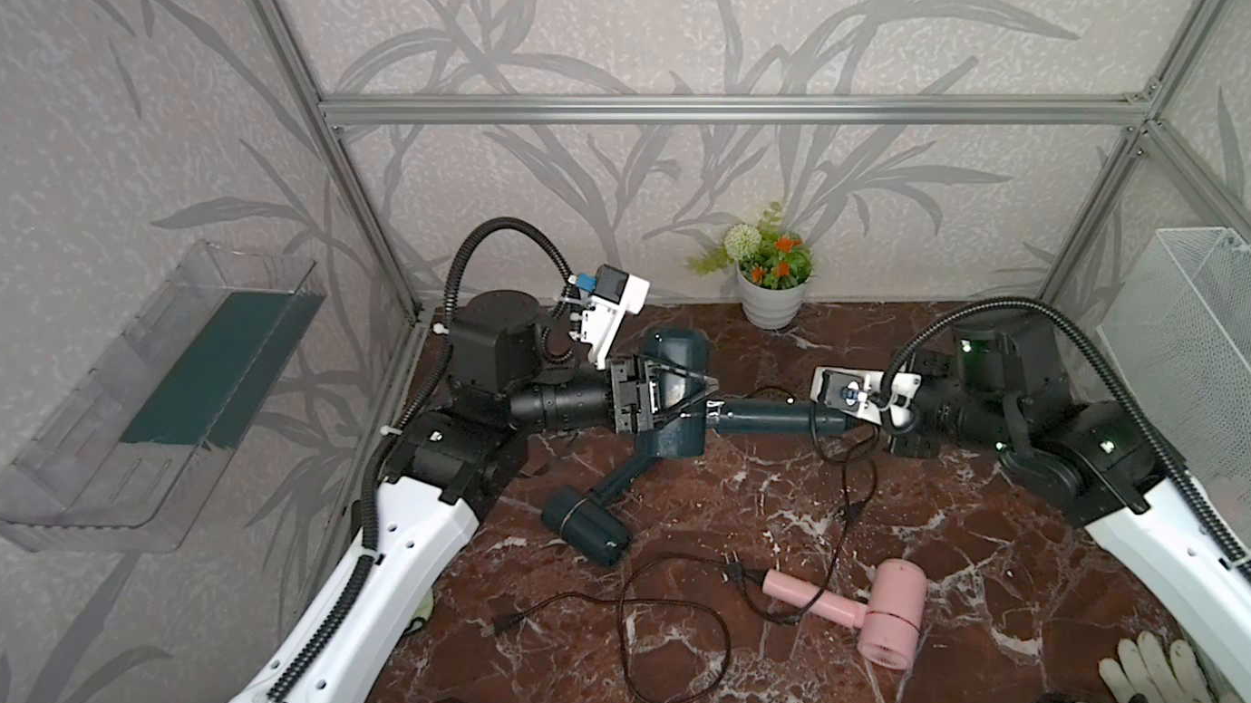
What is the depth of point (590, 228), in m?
1.150
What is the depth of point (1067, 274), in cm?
118.6
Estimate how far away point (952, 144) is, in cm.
103.8
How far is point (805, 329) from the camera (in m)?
1.196
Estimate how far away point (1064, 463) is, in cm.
45.7
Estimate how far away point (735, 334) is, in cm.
118.5
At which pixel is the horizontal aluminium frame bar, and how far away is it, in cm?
(1100, 110), 96.6 cm
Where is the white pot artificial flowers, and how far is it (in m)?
(773, 267), 1.077 m
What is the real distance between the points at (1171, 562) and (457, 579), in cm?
81.0
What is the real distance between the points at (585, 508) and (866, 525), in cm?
39.9
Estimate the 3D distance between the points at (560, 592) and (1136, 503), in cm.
69.4
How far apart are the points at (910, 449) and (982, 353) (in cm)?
14.1
